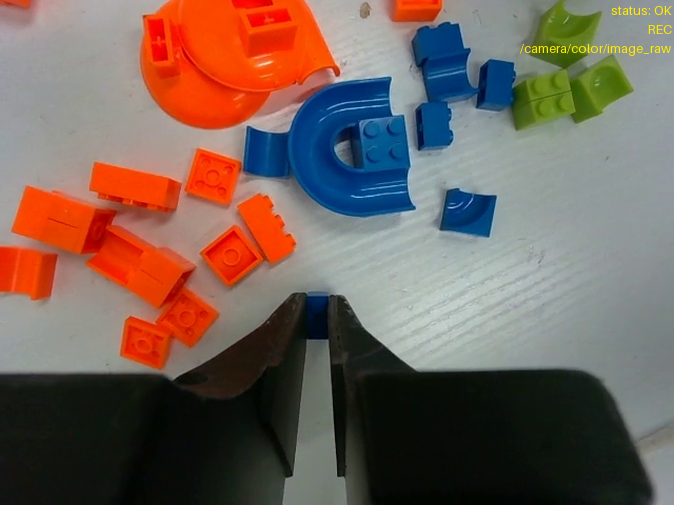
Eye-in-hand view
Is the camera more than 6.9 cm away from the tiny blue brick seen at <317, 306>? Yes
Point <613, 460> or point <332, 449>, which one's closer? Point <613, 460>, I think.
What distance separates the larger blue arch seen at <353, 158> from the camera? I'd estimate 14.7 cm.
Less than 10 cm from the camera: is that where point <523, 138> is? No
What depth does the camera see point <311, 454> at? That's 15.7 cm.
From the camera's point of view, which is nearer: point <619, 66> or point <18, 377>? It looks like point <18, 377> is nearer.
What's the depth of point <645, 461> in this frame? The camera is 17.0 cm from point <645, 461>.
